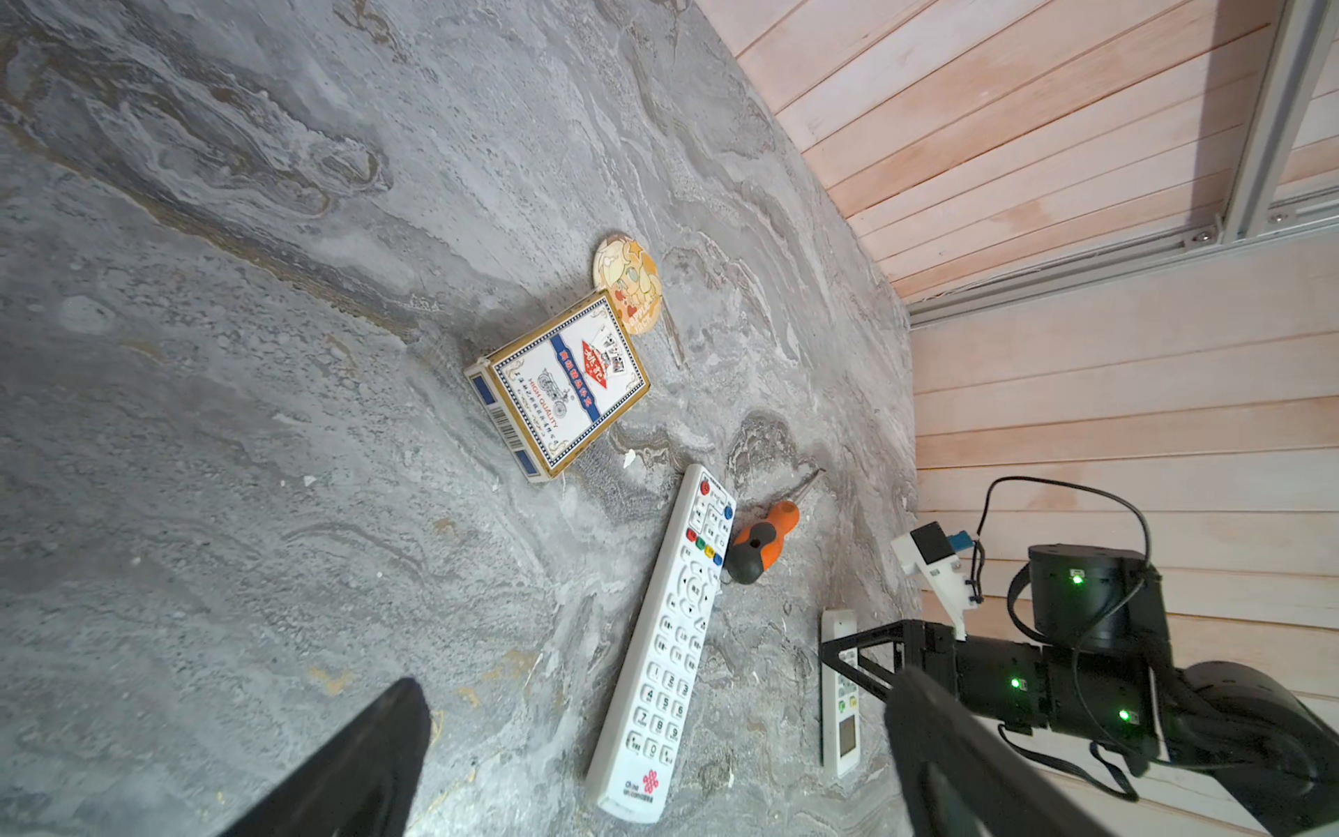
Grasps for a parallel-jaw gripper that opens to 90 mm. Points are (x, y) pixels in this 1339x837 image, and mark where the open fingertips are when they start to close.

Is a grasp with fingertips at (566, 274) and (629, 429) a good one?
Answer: Yes

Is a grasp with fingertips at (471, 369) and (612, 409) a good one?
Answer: No

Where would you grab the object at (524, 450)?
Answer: [[522, 306], [598, 450]]

